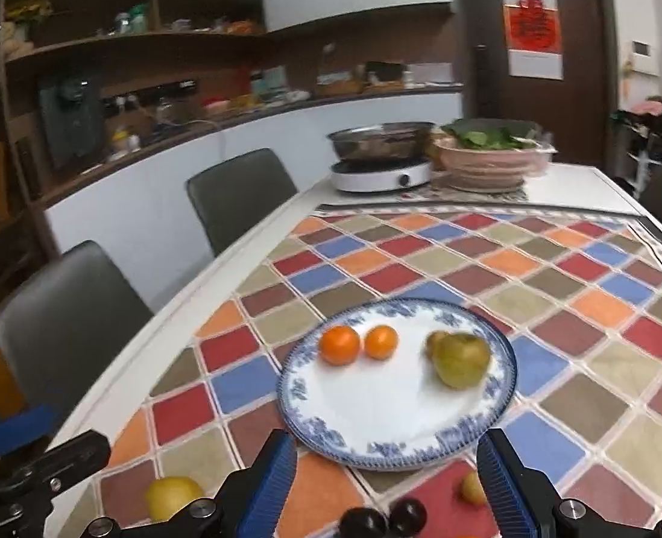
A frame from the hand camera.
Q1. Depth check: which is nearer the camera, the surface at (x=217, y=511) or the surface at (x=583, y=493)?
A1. surface at (x=217, y=511)

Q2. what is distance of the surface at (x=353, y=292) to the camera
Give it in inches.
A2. 18.7

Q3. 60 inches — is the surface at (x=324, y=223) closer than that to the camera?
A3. Yes

